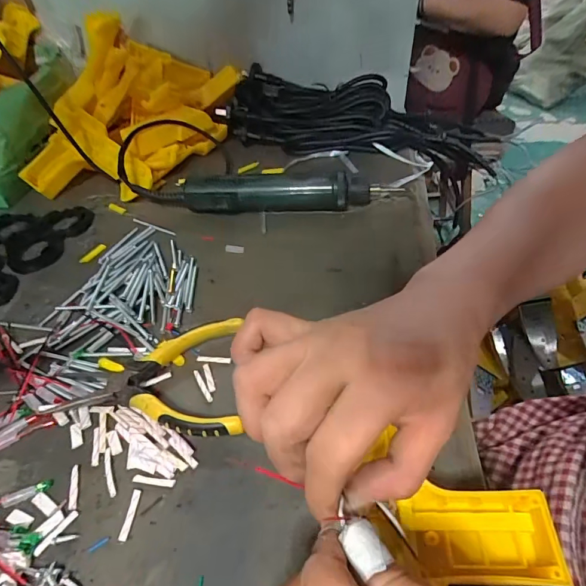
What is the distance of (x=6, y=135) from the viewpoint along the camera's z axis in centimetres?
50.3

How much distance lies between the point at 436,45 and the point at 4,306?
3.413ft

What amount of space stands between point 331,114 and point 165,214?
27.2 centimetres

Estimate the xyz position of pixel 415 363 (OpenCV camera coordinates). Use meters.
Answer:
(0.049, 0.028, 0.162)

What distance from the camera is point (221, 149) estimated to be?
552 millimetres

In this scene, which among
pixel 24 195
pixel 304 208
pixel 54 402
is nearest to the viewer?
pixel 54 402

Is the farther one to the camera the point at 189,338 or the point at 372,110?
the point at 372,110

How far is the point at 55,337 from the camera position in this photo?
1.156ft

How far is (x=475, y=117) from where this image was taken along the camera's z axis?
1105mm

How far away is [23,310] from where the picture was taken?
380 mm

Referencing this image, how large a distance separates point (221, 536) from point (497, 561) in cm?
15.2

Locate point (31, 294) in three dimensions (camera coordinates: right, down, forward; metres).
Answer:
(-0.256, 0.001, 0.397)

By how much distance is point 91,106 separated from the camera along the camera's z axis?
57.7 centimetres

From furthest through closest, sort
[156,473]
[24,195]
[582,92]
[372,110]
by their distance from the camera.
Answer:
[582,92] → [372,110] → [24,195] → [156,473]

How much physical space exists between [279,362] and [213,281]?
0.24 m

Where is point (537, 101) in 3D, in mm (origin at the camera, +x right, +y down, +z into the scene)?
(1362, -1065, 2254)

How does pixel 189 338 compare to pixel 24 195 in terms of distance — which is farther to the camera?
pixel 24 195

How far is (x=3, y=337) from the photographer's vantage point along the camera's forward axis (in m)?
0.35

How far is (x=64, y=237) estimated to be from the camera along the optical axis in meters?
0.45

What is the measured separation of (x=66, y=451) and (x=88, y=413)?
0.03 m

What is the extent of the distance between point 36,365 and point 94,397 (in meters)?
0.08

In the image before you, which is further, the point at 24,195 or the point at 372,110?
the point at 372,110

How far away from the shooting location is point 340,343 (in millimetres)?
169
